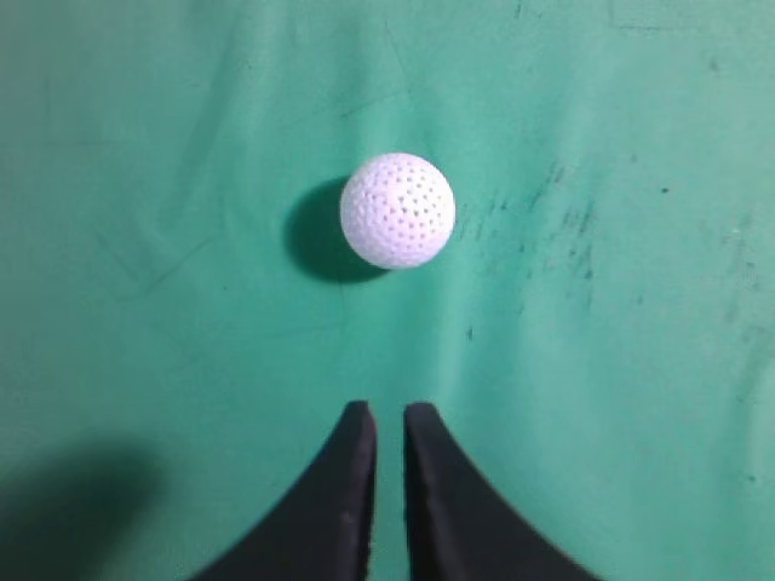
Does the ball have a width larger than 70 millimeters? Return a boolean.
false
